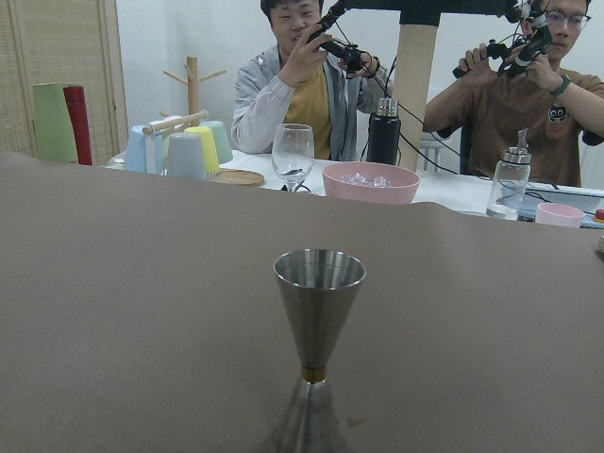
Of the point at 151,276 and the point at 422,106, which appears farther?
the point at 422,106

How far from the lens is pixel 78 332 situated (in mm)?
349

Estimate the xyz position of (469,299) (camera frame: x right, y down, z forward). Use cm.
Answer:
(16.3, 6.9, 42.9)

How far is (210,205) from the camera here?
0.64 m

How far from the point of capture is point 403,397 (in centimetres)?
30.1

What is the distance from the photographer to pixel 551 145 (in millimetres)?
1453

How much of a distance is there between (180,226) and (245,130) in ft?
2.96

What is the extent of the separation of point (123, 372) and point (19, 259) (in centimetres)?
23.5

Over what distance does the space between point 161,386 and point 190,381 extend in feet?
0.06

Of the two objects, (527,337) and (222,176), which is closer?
(527,337)

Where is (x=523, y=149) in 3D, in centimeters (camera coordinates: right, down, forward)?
(41.0, -14.7, 81.4)

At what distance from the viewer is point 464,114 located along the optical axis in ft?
5.23

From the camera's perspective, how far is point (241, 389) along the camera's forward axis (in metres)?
0.30

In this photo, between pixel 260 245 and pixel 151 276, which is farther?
pixel 260 245

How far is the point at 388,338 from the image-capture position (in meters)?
0.36

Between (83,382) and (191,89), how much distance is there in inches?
34.60

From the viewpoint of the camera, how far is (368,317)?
1.285 ft

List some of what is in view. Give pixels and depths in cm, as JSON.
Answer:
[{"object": "jigger", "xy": [318, 301], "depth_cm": 20.7}]
